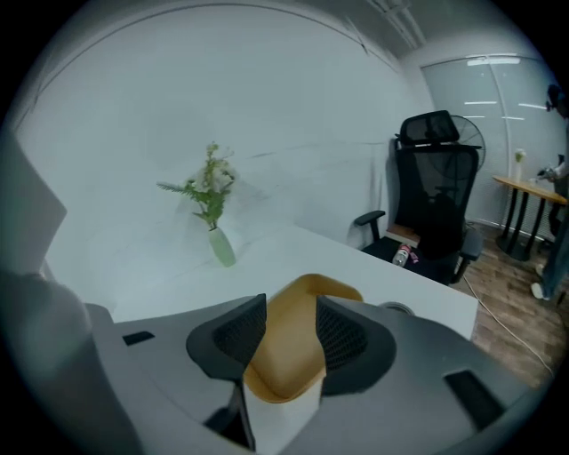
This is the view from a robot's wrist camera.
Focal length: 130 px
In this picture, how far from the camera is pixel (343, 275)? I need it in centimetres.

Estimated at 25.7 cm.

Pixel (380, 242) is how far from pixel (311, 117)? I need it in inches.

About 33.0 in.

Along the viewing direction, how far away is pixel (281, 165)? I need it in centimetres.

The camera is 51.7 cm from pixel (281, 165).

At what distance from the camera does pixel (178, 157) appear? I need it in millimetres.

347 mm from the camera.

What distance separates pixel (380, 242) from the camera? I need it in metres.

Around 0.784 m.

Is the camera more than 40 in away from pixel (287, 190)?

no

